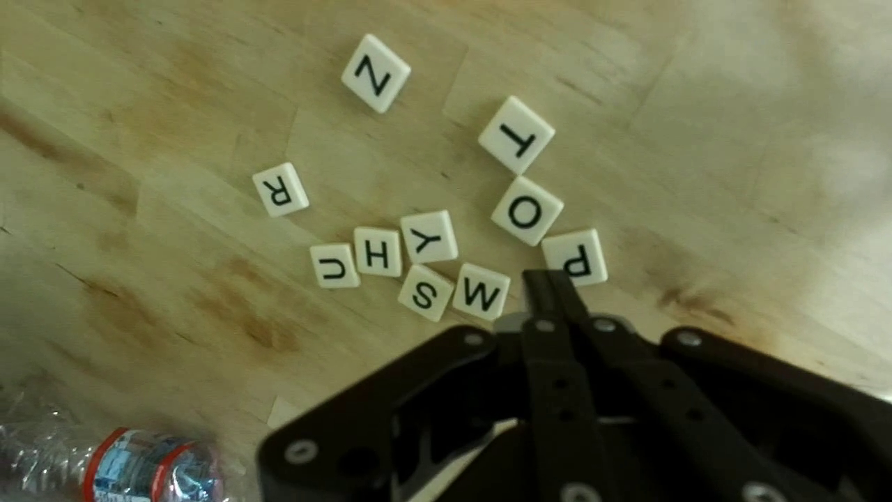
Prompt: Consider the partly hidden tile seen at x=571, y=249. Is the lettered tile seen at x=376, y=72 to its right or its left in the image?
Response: Left.

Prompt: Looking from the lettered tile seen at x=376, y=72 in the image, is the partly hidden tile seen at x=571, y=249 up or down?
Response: Down.

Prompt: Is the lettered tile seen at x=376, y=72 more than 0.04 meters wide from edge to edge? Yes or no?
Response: No.

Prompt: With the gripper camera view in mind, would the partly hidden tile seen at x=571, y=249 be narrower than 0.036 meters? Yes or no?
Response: Yes.

